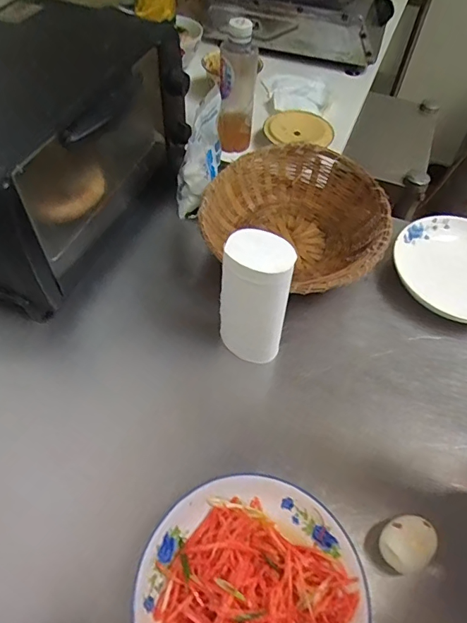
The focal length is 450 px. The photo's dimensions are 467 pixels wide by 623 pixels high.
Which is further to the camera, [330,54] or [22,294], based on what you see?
[330,54]

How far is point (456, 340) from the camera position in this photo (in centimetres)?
56.0

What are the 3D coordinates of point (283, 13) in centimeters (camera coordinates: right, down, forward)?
(9.2, -54.5, 82.1)

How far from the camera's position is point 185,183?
615mm

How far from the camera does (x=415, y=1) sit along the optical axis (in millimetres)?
1192

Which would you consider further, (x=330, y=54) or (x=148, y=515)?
(x=330, y=54)

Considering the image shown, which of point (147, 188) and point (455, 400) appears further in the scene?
point (147, 188)

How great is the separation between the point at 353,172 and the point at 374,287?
0.532ft

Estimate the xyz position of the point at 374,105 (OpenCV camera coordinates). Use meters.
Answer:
(0.295, -0.431, 0.940)

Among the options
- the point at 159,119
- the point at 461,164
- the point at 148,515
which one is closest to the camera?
the point at 148,515

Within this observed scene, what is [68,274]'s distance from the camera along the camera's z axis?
536 millimetres

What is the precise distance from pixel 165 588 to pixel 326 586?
0.445 ft

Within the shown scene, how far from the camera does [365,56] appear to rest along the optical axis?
88.0 centimetres

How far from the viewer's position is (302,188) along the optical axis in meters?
0.658

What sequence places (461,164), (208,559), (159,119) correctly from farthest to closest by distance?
(461,164) > (159,119) > (208,559)

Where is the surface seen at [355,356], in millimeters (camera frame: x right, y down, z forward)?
(147, 54, 540)

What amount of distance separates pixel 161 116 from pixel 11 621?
0.590 m

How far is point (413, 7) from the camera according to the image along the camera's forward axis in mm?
1229

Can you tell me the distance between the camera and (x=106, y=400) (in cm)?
49.2

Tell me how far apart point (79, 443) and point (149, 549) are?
14.5cm

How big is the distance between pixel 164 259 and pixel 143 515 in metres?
0.334

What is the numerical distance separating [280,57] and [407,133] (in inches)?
12.91

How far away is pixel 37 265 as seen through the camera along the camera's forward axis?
0.463m
